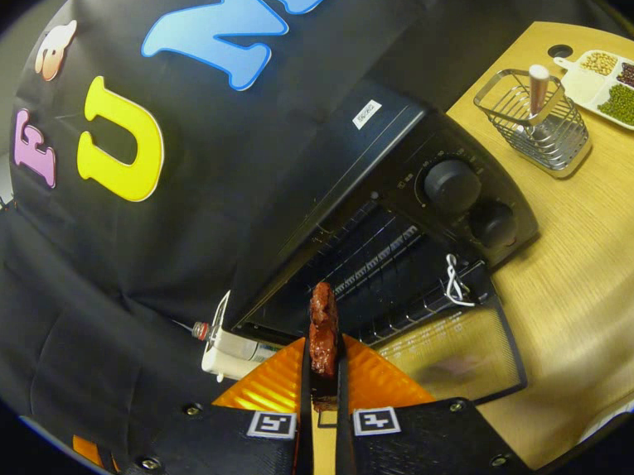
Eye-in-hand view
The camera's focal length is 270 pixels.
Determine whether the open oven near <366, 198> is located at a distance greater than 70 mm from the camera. yep
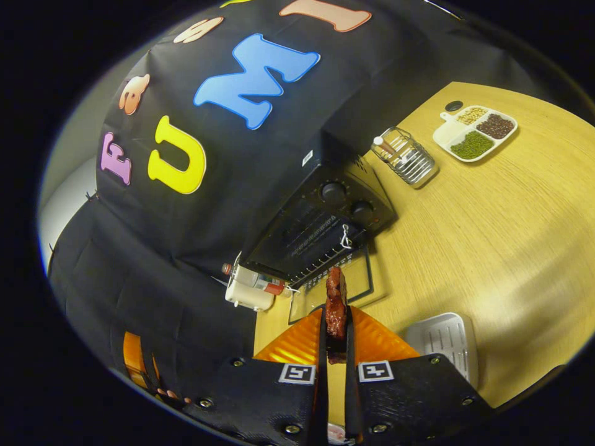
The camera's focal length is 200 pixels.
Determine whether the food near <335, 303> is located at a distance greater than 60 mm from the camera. yep
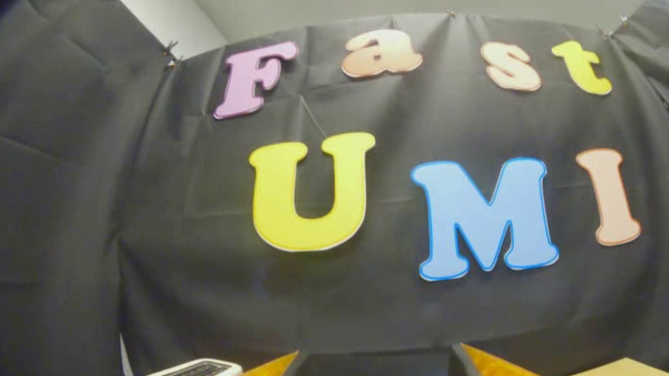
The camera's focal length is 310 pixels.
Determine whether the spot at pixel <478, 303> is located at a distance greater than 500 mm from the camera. yep
